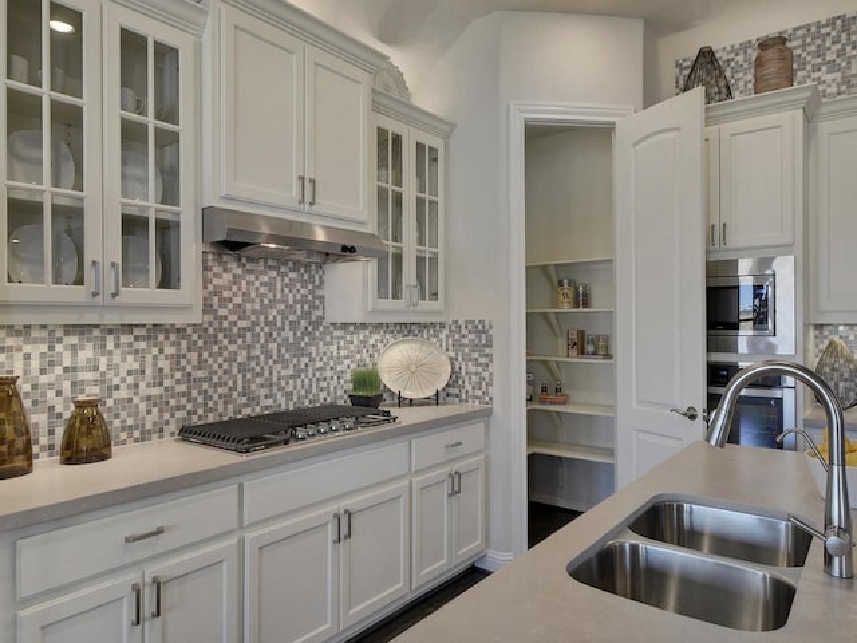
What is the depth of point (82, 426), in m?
1.86
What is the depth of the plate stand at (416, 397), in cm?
324.6
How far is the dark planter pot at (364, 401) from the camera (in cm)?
290.0
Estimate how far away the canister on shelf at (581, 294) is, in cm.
393.0
